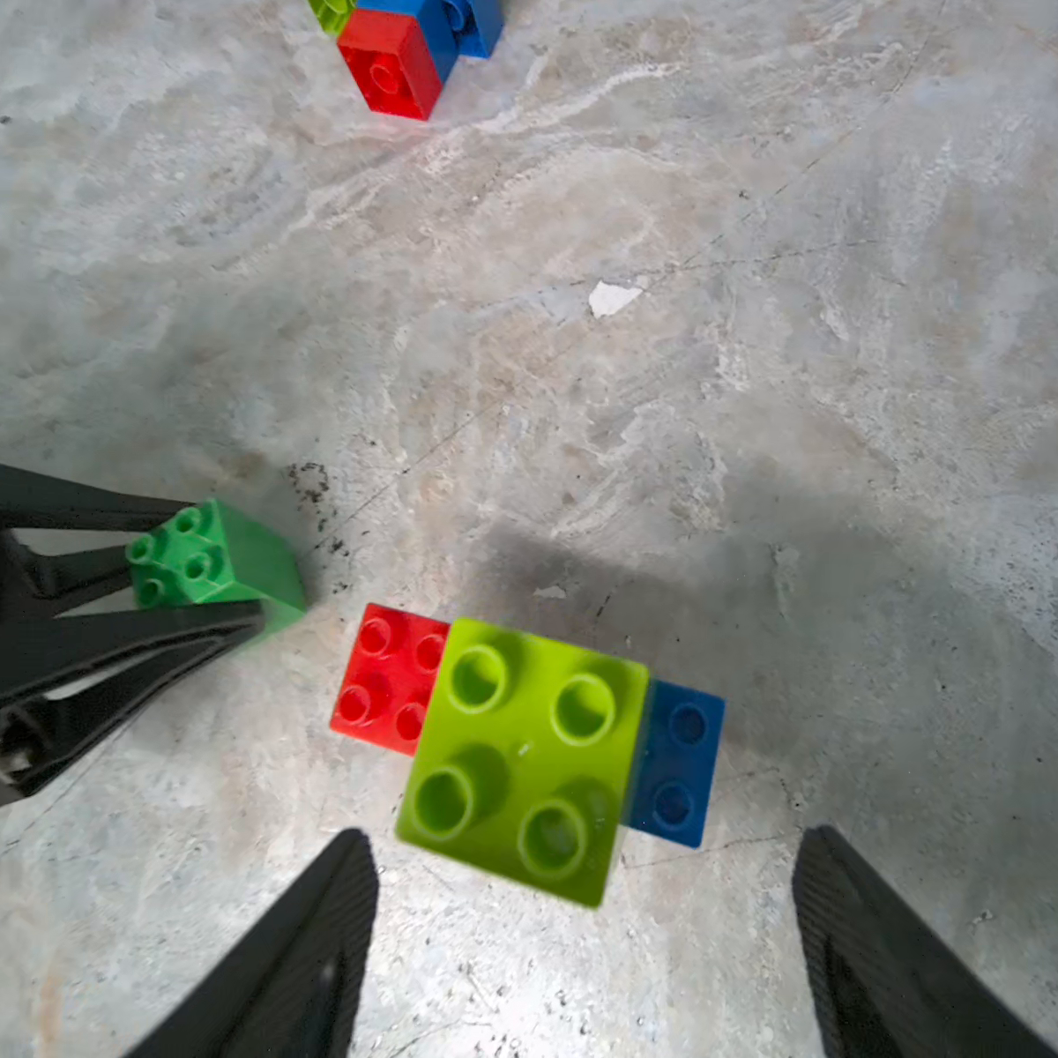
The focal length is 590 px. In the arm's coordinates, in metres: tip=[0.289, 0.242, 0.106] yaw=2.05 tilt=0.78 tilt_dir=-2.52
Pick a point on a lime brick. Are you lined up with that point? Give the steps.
Lime brick: pixel (523, 762)
Spot straight below the gripper: (575, 862)
Error right in the image ≈ -0.005 m
Error up in the image ≈ 0.014 m
Image right, in the arm's axes = (cos(yaw), sin(yaw)) = (cos(2.05), sin(2.05)) = (-0.461, 0.887)
Image up, in the arm's axes = (-sin(yaw), cos(yaw)) = (-0.887, -0.461)
Move = error right * image right + error up * image up = -0.005 * (-0.461, 0.887) + 0.014 * (-0.887, -0.461) = (-0.010, -0.011) m
New position = tip + move = (0.289, 0.242) + (-0.010, -0.011) = (0.279, 0.231) m
Length of the move = sqrt((-0.010)^2 + (-0.011)^2) = 0.015 m
Lined up (within 0.02 m)? 0.015 < 0.02, so yes
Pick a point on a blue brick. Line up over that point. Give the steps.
Blue brick: pixel (679, 762)
Spot straight below the gripper: (575, 862)
Error right in the image ≈ 0.019 m
Error up in the image ≈ 0.012 m
Image right, in the arm's axes = (cos(yaw), sin(yaw)) = (cos(2.05), sin(2.05)) = (-0.461, 0.887)
Image up, in the arm's axes = (-sin(yaw), cos(yaw)) = (-0.887, -0.461)
Move = error right * image right + error up * image up = 0.019 * (-0.461, 0.887) + 0.012 * (-0.887, -0.461) = (-0.019, 0.011) m
New position = tip + move = (0.289, 0.242) + (-0.019, 0.011) = (0.270, 0.253) m
Length of the move = sqrt((-0.019)^2 + 0.011^2) = 0.022 m
Already lined up (within 0.02 m)? 0.022 >= 0.02, so no
